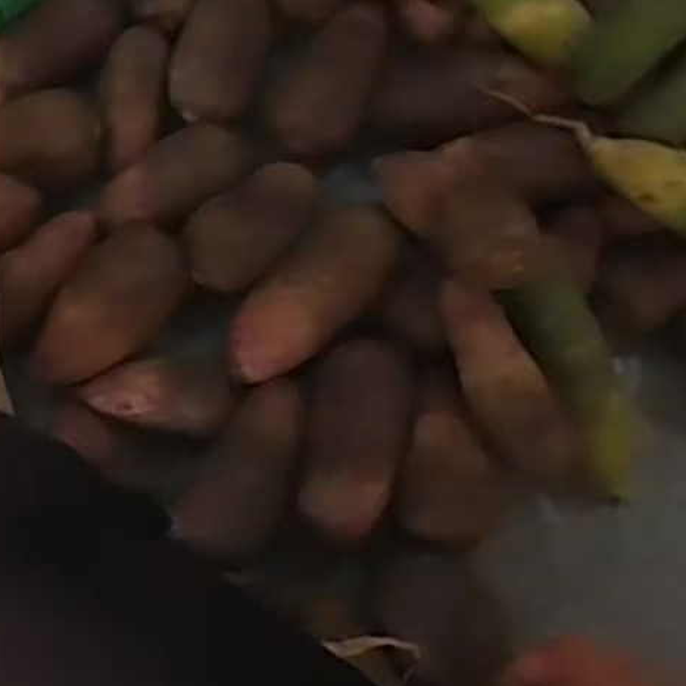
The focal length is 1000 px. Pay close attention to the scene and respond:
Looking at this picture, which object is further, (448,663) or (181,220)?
(181,220)

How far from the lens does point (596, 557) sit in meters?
0.80

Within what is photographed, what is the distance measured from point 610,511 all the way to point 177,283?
37.2 cm

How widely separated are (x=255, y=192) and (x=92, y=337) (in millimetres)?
173

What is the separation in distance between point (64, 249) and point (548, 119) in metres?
0.39

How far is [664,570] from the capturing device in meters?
0.79

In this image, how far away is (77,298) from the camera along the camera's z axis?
0.73 metres

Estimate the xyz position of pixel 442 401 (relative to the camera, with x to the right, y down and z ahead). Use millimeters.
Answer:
(69, 42, 740)

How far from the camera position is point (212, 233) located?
0.78 metres

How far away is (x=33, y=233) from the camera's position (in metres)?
0.76

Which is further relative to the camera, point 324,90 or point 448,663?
point 324,90

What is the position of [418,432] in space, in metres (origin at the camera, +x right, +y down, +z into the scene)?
(0.051, 0.063, 0.722)

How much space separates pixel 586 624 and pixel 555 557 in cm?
5.5

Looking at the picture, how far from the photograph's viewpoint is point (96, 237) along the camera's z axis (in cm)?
76.8

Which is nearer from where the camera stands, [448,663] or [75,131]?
[448,663]

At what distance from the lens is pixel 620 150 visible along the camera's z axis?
0.79m

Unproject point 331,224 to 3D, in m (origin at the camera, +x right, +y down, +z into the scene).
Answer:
(-0.010, -0.091, 0.770)

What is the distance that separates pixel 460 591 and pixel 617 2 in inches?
18.39

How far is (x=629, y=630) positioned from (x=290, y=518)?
0.27 metres

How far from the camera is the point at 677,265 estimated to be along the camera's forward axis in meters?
0.80

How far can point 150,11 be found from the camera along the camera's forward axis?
831 millimetres
